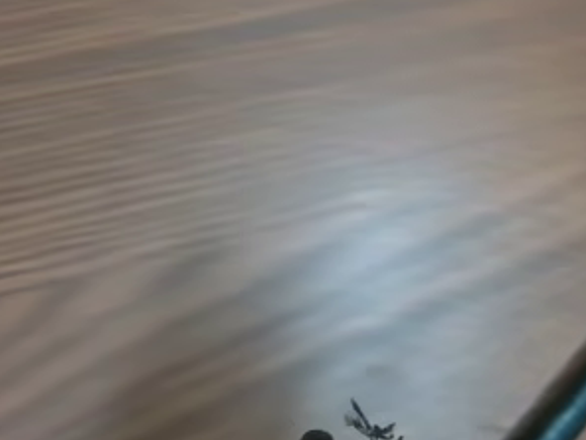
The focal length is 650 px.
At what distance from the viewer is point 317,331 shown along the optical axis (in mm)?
246

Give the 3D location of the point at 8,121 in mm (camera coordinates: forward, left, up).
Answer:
(266, 109, 38)

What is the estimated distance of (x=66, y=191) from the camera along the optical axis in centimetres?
25.9

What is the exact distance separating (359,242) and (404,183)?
31 millimetres

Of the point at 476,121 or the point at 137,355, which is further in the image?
the point at 476,121

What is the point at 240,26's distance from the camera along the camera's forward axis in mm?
276

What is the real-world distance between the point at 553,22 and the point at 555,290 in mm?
120

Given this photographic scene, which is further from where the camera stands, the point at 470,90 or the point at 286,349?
the point at 470,90

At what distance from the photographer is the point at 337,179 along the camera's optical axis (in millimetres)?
260

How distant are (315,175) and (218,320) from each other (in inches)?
2.69

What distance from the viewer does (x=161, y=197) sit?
0.848ft

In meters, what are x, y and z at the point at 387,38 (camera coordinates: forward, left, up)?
(0.275, -0.041, 0.077)

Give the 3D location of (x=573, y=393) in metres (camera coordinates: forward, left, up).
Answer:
(0.241, -0.111, -0.068)

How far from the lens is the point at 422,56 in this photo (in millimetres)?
273

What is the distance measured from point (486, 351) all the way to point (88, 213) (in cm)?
16.3

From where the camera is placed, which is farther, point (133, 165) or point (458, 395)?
point (133, 165)

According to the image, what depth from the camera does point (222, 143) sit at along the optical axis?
0.866 ft

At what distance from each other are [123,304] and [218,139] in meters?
0.074

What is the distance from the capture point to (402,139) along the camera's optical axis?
0.867 feet

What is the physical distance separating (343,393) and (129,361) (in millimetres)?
80

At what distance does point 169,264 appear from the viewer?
25.3cm
